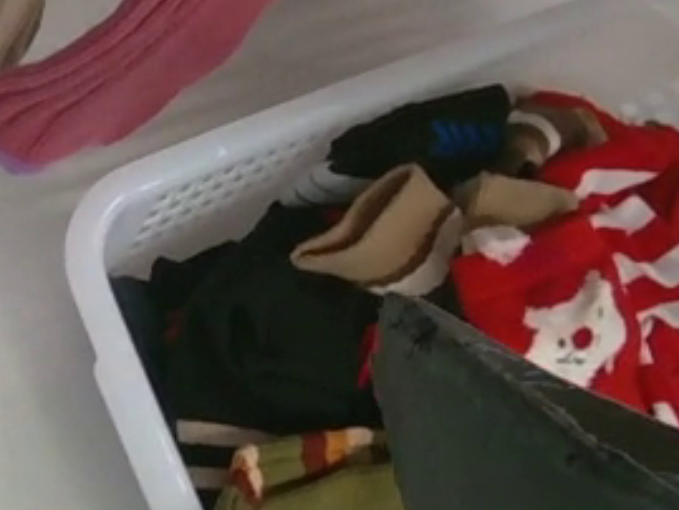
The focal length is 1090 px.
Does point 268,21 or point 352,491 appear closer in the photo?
point 352,491

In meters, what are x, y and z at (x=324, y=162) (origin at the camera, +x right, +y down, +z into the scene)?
(-0.008, -0.038, 0.462)

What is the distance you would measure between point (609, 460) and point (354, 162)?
0.36 meters

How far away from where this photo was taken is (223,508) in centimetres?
38.8

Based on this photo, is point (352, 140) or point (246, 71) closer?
point (352, 140)

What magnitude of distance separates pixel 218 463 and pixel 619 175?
0.736 ft

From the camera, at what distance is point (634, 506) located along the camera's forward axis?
0.292 feet

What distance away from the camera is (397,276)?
0.46 m

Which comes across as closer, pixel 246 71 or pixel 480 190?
pixel 480 190

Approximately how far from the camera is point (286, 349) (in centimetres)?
43.1

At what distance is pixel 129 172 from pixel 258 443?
0.393ft

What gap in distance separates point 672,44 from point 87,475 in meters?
0.35

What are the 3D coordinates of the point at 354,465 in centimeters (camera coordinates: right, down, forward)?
(0.4, 8.2, 44.3)

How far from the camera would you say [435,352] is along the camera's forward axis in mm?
130

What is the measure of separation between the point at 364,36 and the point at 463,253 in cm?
17.7

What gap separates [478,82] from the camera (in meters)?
0.51

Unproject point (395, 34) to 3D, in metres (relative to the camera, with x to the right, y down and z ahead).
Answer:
(0.028, -0.120, 0.608)

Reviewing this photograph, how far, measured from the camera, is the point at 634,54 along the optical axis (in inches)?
22.62

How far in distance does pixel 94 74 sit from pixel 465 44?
21.7 cm

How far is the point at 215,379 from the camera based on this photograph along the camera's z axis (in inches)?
16.86

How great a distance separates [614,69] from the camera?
22.76 inches
